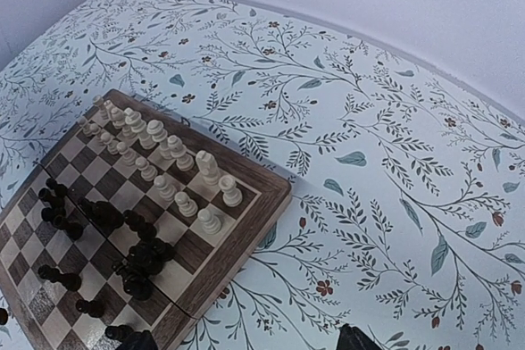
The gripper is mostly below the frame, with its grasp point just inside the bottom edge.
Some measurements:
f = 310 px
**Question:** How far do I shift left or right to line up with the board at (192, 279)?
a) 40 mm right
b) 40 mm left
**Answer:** b)

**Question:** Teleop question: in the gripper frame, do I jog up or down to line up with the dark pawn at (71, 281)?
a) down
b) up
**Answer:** a)

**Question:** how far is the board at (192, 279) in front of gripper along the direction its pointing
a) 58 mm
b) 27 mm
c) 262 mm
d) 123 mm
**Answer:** d)

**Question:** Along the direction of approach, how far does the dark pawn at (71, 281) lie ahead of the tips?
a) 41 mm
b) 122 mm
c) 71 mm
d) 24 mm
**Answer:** b)

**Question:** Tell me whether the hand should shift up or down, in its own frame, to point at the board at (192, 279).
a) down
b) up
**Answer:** a)

